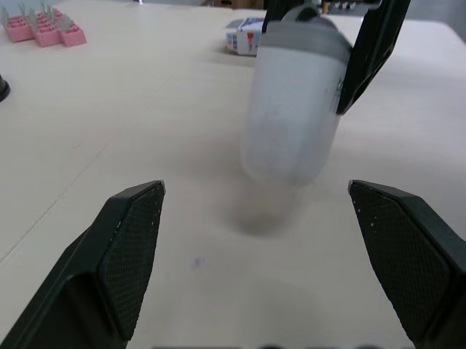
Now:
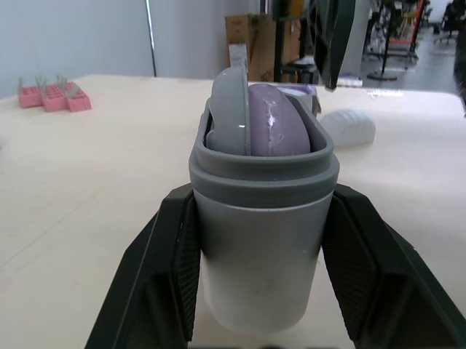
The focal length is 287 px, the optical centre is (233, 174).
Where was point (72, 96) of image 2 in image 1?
[66, 29]
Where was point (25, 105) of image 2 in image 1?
[16, 39]
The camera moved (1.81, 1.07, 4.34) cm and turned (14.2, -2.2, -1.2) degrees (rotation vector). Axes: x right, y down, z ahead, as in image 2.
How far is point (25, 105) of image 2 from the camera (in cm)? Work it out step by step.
Match in image 1: (16, 39)
Lens distortion: small
With the camera's turn undone = (16, 39) rotated by (-14.2, 2.2, 1.2) degrees = (51, 117)
Disparity in x = 51 − 25 = 26 px
Pixels from centre = 51 − 233 = -182 px
Depth = (focal length × move right − pixels from centre × move ahead) / disparity = (287 × 1.81 − (-182) × 4.34) / 26 = (519.47 − (-789.88)) / 26 = 1309.35 / 26 = 50.4 cm
